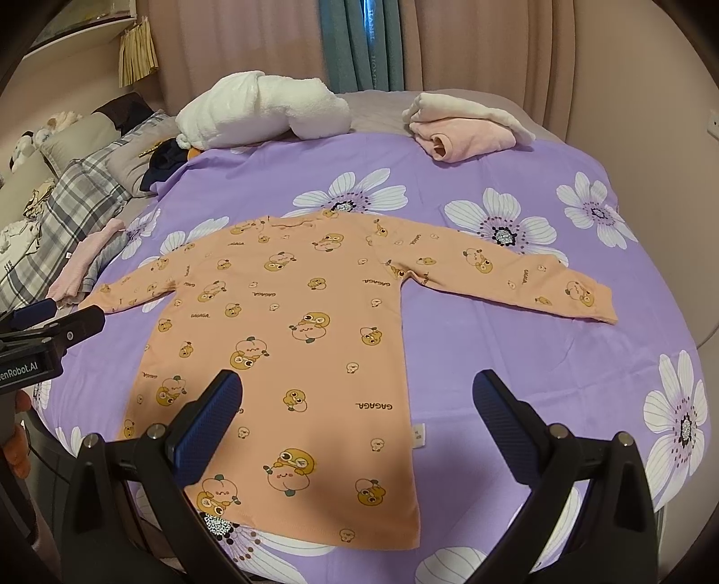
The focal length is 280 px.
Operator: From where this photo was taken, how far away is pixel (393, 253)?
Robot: 0.372 metres.
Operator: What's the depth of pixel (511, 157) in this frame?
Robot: 0.499 metres.
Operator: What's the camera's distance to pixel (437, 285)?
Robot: 0.337 metres.
